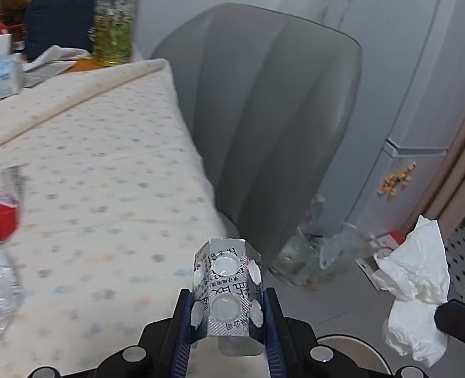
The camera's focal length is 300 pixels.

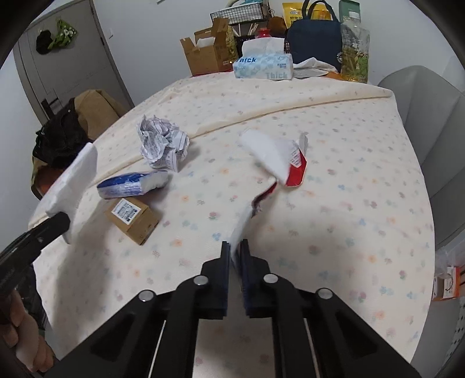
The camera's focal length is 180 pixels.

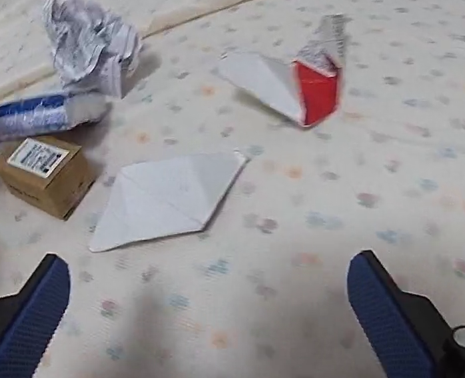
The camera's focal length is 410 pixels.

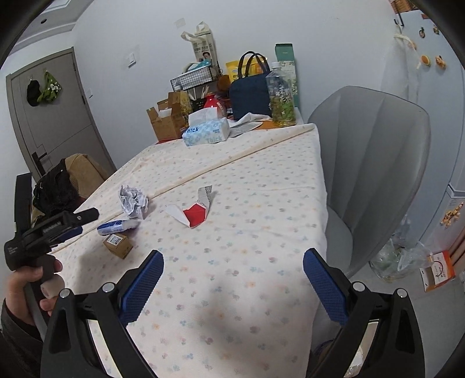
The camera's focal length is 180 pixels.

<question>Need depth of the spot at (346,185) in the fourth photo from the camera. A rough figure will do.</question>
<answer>53 centimeters from the camera.</answer>
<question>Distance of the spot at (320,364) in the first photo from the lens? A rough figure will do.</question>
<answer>The spot at (320,364) in the first photo sits about 7 centimeters away.</answer>
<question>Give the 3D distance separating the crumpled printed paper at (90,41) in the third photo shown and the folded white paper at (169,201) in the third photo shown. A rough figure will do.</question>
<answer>approx 13 centimeters</answer>
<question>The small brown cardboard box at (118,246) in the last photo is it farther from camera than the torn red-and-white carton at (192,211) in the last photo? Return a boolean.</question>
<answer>false</answer>
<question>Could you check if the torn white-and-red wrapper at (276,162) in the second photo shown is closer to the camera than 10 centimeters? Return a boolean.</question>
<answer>false</answer>
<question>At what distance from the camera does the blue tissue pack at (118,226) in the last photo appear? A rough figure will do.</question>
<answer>About 26 centimeters.</answer>
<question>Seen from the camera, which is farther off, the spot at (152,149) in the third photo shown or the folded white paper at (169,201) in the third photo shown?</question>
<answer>The spot at (152,149) in the third photo shown is deeper.</answer>
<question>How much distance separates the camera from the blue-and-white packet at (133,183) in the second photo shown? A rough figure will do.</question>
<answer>Its depth is about 15 centimeters.</answer>
